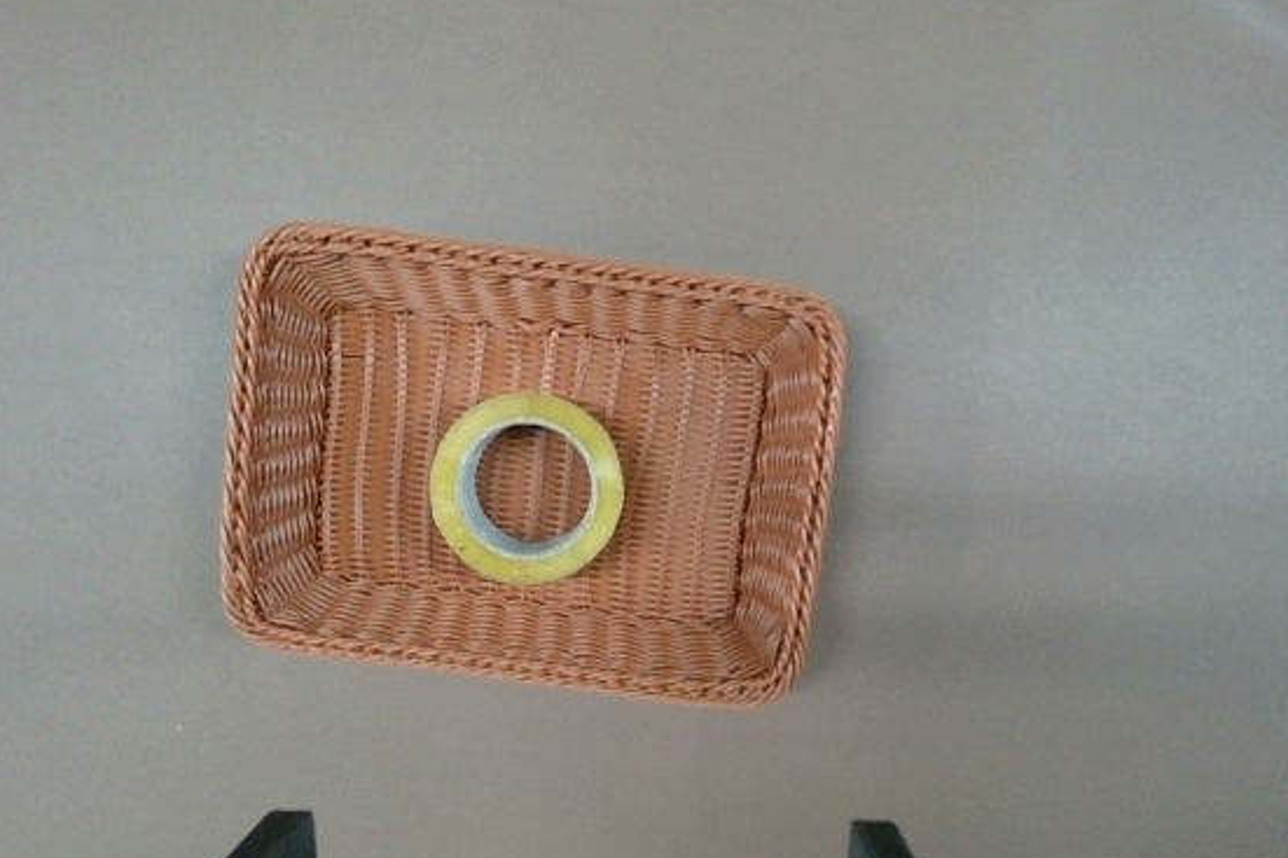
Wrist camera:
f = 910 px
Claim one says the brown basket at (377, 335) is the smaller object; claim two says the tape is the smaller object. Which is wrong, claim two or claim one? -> claim one
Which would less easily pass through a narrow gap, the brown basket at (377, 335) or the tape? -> the brown basket
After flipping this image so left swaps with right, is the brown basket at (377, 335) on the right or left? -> right
